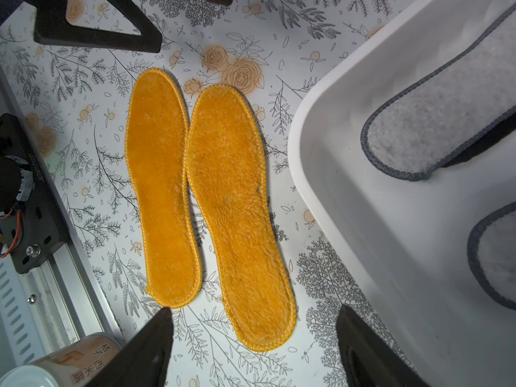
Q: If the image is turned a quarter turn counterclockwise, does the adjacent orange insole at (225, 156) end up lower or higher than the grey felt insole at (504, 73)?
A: lower
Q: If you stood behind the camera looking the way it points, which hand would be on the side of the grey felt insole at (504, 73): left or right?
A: right
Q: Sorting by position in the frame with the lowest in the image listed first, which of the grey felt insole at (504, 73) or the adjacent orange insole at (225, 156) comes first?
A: the adjacent orange insole
